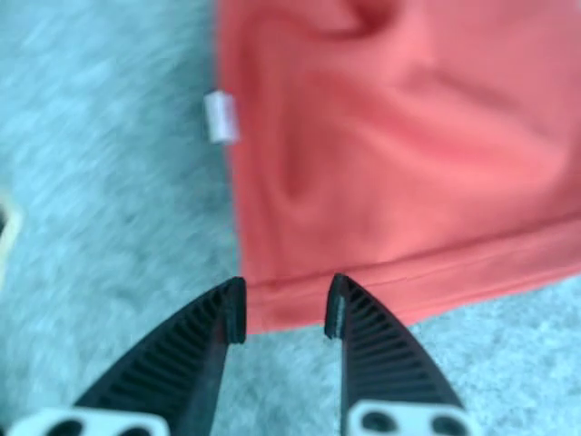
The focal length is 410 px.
> Am I right that the white tag is wider than 2.7 cm?
no
> How far is the hem from where the picture was taken?
approx. 14.7 cm
> how long is the white tag
approx. 2.0 cm
